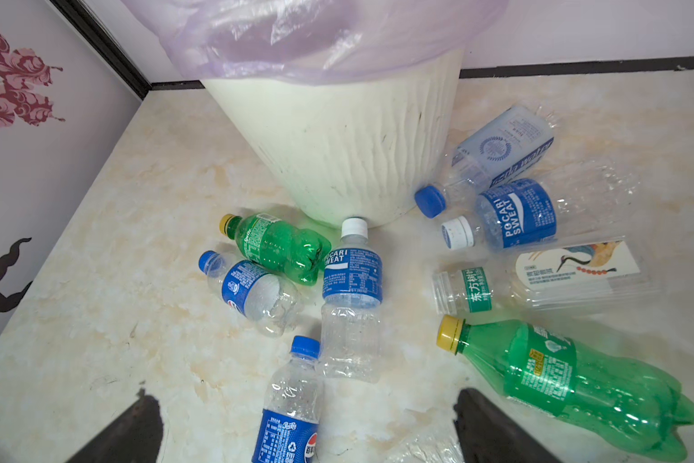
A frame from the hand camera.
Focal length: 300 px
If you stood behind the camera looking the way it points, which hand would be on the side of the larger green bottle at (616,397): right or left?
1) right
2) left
1
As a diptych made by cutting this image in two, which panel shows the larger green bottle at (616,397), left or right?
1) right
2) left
1
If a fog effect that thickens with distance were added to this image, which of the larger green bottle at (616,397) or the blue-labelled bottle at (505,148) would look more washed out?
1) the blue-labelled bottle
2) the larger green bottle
1
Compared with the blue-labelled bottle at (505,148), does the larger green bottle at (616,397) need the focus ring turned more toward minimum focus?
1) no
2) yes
2
